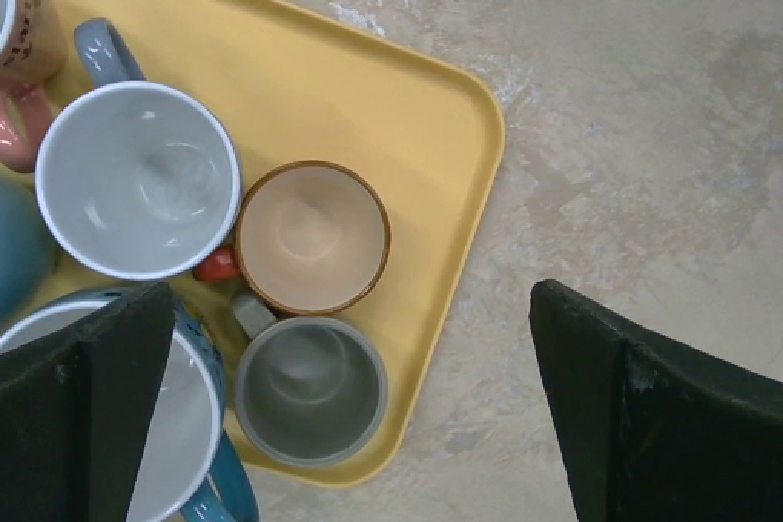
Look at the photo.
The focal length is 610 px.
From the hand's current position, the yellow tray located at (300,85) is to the left.
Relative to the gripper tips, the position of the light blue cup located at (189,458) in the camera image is lower.
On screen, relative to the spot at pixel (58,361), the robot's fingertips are higher.
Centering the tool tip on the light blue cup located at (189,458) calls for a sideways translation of 5.8 cm to the left.
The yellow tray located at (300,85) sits 29.7 cm from the camera.
